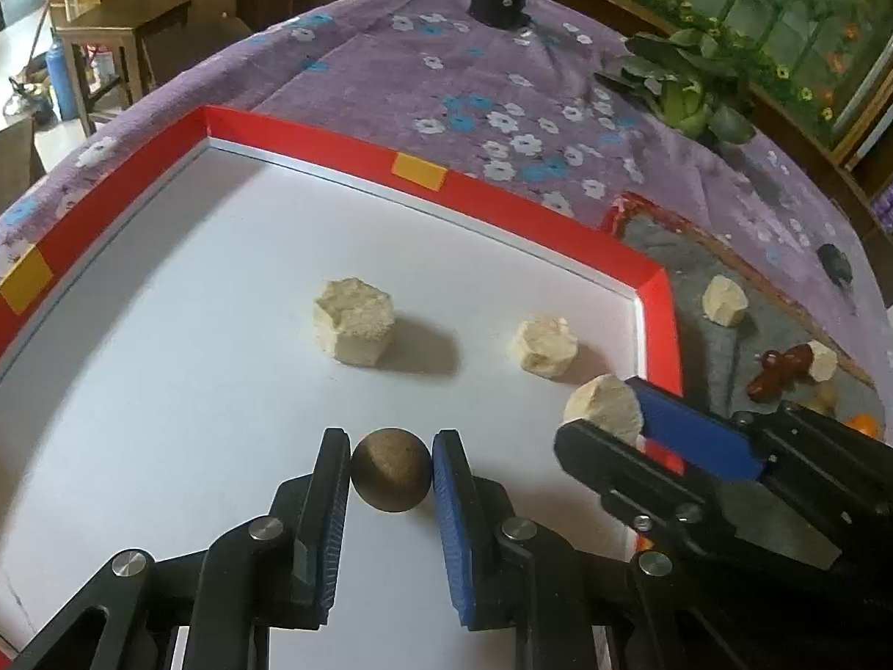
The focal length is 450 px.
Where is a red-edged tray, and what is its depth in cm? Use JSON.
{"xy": [276, 133], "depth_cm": 21.5}
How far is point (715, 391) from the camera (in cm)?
20.0
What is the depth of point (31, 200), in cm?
17.9
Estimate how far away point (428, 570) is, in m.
0.131
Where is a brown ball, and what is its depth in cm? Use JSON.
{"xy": [390, 469], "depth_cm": 11.2}
